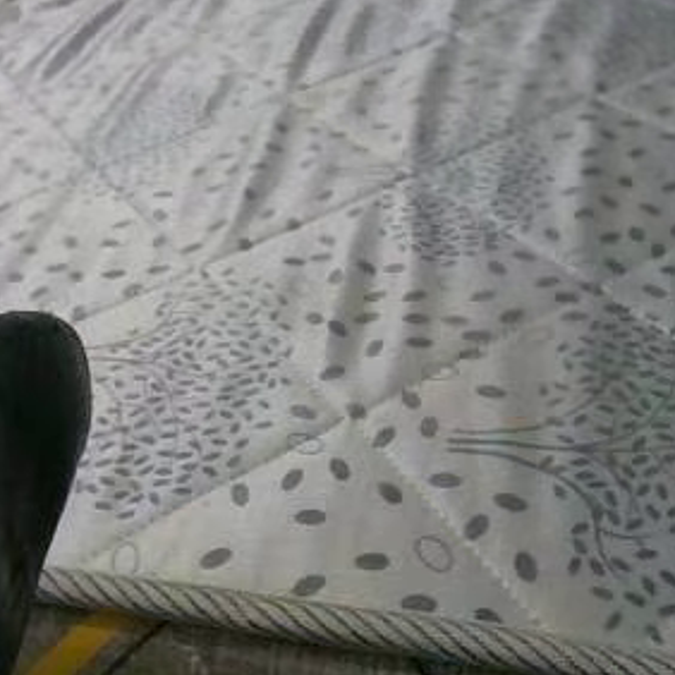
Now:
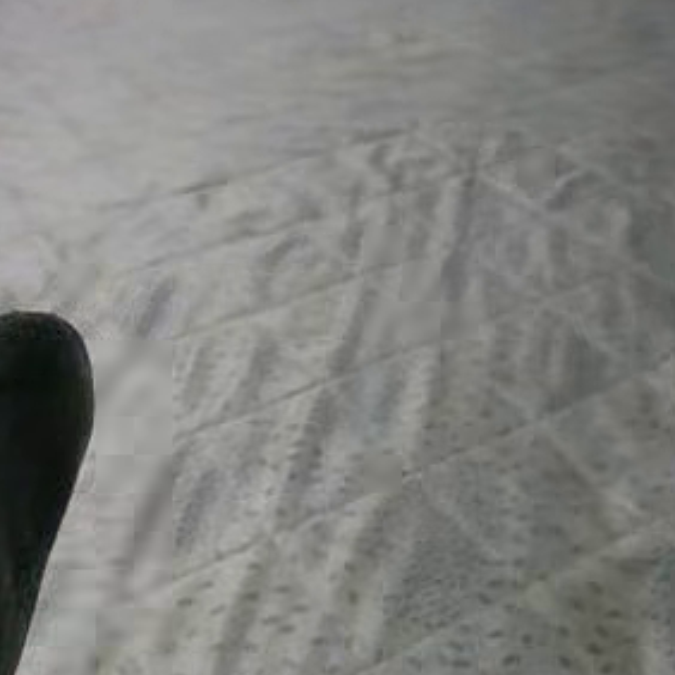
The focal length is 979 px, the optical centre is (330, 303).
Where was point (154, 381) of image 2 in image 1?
out of view
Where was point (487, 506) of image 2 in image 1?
out of view
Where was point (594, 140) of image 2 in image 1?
out of view
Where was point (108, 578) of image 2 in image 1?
[283, 79]
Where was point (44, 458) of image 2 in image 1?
on the gripper
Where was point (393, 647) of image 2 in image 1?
[617, 82]
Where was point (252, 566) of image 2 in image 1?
[439, 53]
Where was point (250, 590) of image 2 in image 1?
[442, 66]
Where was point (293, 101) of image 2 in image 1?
out of view
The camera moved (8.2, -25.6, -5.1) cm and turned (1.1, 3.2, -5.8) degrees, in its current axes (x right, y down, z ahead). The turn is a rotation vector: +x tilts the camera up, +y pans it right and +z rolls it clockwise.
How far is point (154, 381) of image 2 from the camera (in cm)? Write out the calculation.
In image 1: out of view, so can't triangulate
Estimated depth ≈ 66.2 cm
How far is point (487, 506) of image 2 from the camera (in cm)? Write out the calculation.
In image 1: out of view, so can't triangulate
Estimated depth ≈ 57.4 cm
